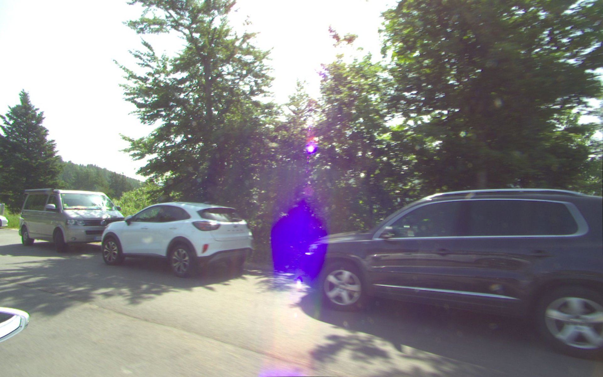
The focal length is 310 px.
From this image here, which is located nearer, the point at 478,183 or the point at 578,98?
the point at 578,98

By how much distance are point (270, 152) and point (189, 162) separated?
8.70 feet

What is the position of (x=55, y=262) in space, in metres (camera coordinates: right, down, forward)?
(-6.11, 1.62, 7.64)

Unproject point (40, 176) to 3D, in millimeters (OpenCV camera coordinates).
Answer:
(-24565, -1632, 28942)

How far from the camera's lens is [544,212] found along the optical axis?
359 cm

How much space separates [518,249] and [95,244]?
12.9 metres

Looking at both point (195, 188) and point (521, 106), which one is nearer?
point (521, 106)

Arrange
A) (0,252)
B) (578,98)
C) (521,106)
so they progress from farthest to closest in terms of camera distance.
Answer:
1. (0,252)
2. (521,106)
3. (578,98)

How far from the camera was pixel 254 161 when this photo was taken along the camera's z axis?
413 inches

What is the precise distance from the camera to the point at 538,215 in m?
3.65

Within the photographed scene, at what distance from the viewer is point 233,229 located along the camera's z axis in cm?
670

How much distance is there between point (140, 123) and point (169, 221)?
16.8 feet

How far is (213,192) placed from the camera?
38.1ft

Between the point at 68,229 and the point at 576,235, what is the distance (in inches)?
464

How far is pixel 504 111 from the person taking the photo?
6.20 m

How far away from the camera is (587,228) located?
3211mm

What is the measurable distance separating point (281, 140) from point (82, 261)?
696cm

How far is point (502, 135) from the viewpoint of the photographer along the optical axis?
6.89m

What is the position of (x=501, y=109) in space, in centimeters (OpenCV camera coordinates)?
(412, -169, 637)

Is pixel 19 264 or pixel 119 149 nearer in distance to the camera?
pixel 19 264

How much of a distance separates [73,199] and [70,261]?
19.5 ft

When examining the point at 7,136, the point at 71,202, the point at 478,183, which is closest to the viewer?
the point at 478,183

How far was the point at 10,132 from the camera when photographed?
2959 cm
